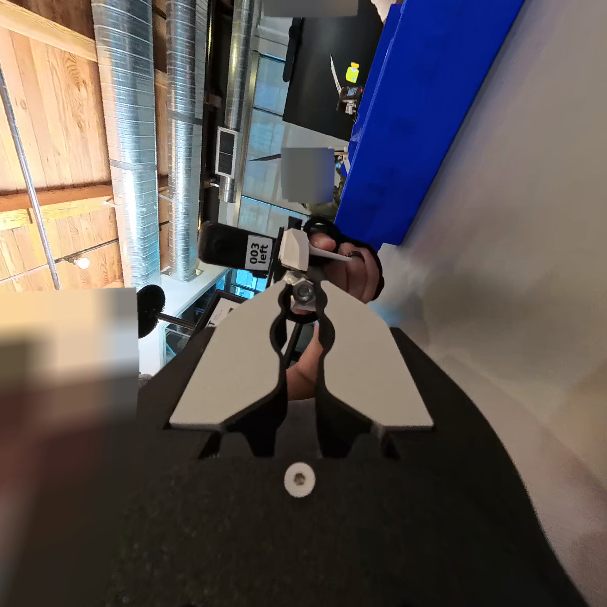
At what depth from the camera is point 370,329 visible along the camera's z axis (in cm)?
9.3

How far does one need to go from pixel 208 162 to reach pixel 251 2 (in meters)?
2.12

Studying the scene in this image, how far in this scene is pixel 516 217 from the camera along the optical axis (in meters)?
0.16

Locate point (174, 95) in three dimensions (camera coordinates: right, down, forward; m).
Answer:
(-1.394, -2.244, 2.749)

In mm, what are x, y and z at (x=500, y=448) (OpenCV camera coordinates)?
(45, 33, 58)

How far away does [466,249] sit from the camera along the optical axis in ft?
0.66

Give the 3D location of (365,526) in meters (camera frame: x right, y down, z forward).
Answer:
(0.011, 0.038, 0.043)

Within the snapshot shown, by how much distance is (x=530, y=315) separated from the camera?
12.7 cm

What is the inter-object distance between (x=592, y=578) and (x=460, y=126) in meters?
0.36

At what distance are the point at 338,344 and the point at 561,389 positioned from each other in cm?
9.5

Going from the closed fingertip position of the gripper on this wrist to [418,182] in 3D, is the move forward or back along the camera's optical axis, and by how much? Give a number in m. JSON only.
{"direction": "forward", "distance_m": 0.178}

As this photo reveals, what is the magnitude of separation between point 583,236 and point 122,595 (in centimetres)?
18.2

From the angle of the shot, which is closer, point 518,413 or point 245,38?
point 518,413

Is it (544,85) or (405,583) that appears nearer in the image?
(405,583)

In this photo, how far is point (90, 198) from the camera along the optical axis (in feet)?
8.32

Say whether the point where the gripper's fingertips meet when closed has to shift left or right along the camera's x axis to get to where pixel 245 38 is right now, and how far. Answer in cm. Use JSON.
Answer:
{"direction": "left", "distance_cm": 79.8}

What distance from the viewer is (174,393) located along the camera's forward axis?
7.0 cm

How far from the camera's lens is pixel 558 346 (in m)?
0.11

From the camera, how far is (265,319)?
9.8cm

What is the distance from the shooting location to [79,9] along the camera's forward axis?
7.158 ft

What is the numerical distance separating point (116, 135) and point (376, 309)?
10.159 ft

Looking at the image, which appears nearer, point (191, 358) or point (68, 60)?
point (191, 358)

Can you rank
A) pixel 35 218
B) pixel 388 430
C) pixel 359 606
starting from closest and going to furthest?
pixel 359 606
pixel 388 430
pixel 35 218

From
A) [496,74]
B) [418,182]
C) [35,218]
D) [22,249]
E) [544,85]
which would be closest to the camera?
[544,85]

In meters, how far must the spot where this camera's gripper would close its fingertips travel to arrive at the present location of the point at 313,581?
0.12

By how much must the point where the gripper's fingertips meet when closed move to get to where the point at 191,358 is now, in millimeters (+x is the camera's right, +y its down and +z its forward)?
(-35, 27, -62)

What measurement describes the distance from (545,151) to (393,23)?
2.787 feet
